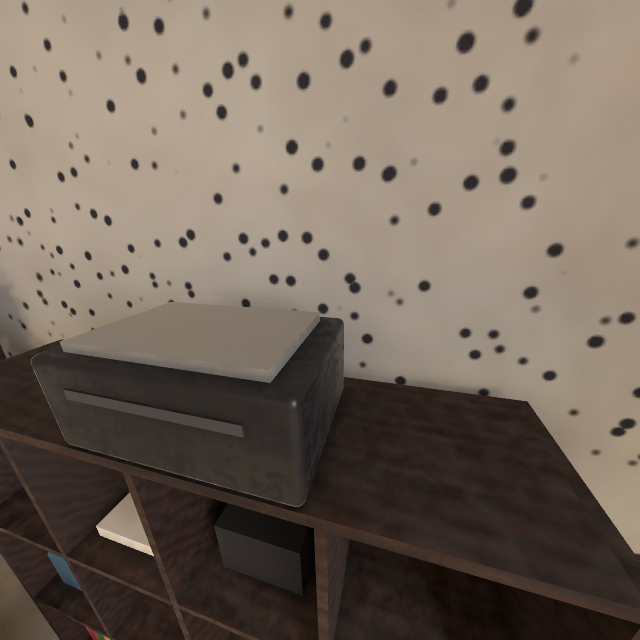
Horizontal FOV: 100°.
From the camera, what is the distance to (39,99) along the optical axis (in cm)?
77.2

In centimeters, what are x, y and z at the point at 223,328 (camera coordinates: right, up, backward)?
(-18.3, -1.6, -50.4)

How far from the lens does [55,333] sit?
1.127 metres

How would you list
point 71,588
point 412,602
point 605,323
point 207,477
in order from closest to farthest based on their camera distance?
point 207,477, point 605,323, point 412,602, point 71,588

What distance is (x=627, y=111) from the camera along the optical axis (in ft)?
1.529

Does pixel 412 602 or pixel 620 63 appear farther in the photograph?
pixel 412 602

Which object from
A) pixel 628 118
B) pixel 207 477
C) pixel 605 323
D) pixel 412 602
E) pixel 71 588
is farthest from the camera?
pixel 71 588

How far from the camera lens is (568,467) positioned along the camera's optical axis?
458mm

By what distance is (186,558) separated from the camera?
2.152 ft

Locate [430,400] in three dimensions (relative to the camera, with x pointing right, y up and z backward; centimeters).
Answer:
(26.4, -19.2, -63.5)

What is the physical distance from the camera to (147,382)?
39.1 cm

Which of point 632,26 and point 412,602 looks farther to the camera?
point 412,602

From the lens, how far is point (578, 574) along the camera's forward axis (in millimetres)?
321

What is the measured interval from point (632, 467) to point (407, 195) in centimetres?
88.2

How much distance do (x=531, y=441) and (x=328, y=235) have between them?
2.022 ft

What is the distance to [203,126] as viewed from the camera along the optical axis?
2.203ft

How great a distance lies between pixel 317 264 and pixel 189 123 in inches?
18.99

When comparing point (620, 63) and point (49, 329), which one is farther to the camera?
point (49, 329)

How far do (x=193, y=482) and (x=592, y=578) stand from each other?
0.554 meters

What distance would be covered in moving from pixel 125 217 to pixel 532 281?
1.131 m

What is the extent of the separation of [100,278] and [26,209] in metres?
0.344

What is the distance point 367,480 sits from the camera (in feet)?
1.452

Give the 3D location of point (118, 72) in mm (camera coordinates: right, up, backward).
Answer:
(-519, 637, -684)
